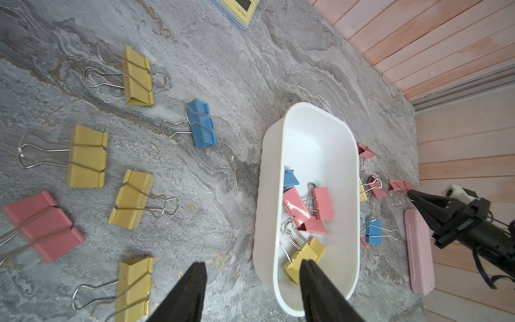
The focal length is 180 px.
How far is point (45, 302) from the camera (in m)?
0.146
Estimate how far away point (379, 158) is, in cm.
46.4
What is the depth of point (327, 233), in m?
0.301
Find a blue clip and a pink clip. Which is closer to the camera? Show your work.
Blue clip: pixel (374, 231), depth ≈ 39.0 cm
Pink clip: pixel (295, 207), depth ≈ 26.8 cm
Comparison: 26.8 < 39.0
Answer: pink clip
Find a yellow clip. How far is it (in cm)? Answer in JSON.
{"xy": [138, 93], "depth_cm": 18.4}
